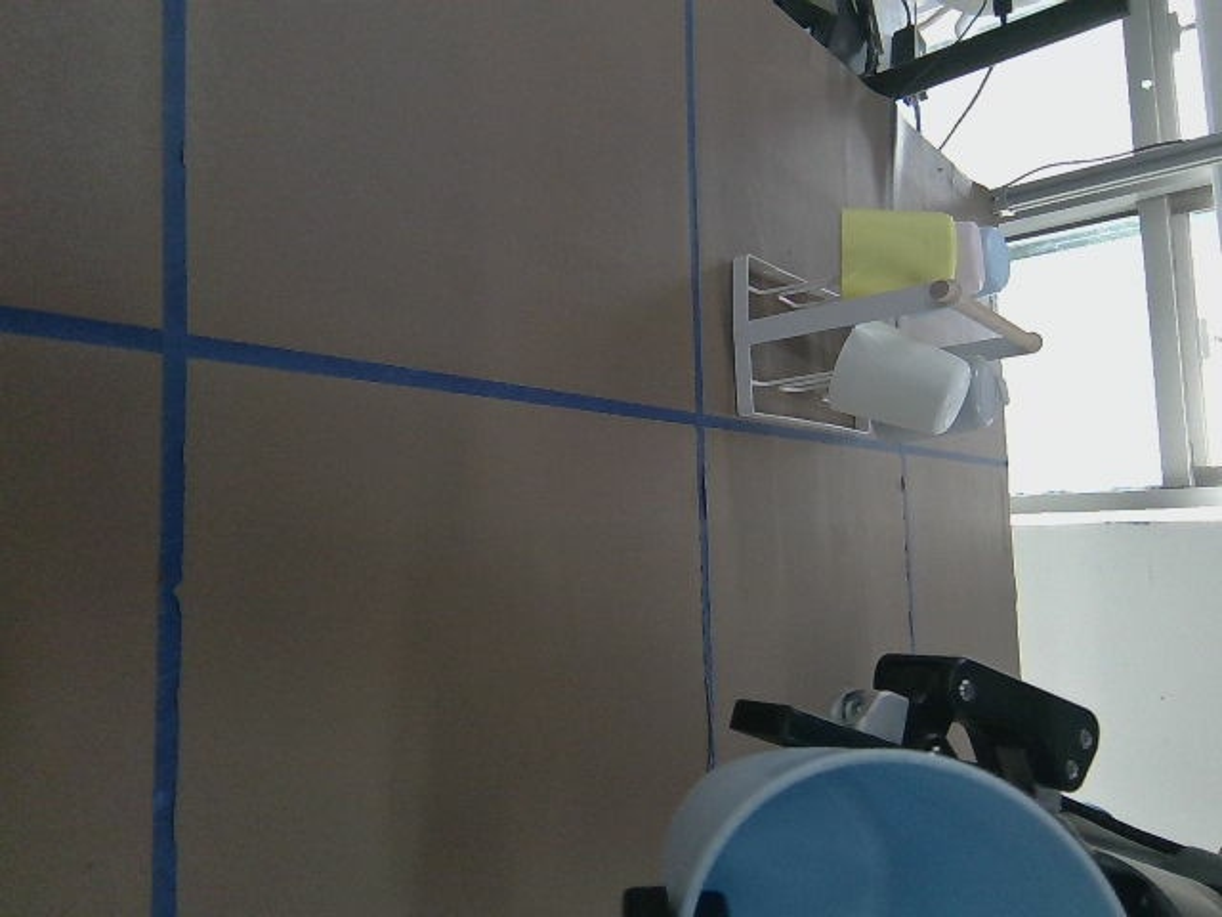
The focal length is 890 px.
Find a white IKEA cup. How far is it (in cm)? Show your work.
Position in the image: (898, 381)
Edge pixels: (838, 356), (956, 410)
Size in the image = sqrt((956 - 838)**2 + (410 - 356)**2) = 130 px
Real size ~ 9.2 cm
Depth = focal length * real size / size in the image = 890 * 9.2 / 130 = 63.0 cm
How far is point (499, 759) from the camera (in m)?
0.494
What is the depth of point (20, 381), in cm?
32.5
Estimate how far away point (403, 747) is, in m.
0.445
